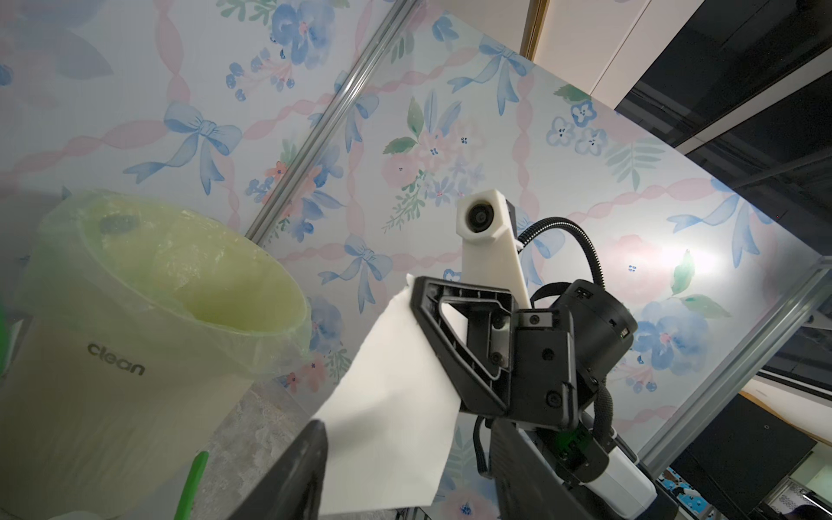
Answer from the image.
Input: How far is it from the fingertips to the bin near column 135, row 324 in cm?
Output: 29.1
Input: Give the distance from the end effector fingertips to the receipt near column 396, row 396. I need it in cm.
Output: 1.9
